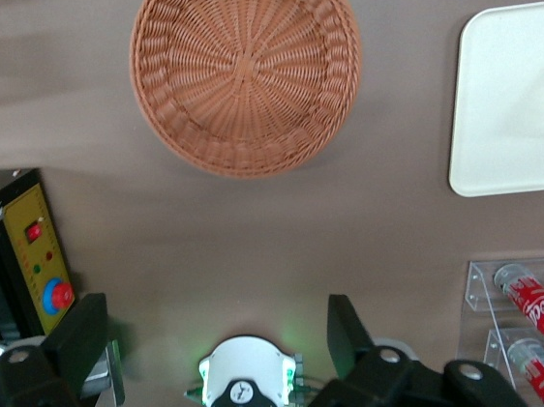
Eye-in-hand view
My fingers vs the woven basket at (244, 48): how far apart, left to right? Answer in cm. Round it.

1 right

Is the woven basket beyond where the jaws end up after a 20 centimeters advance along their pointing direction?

Yes

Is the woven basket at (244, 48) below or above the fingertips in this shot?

Above

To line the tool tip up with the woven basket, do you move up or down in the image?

up

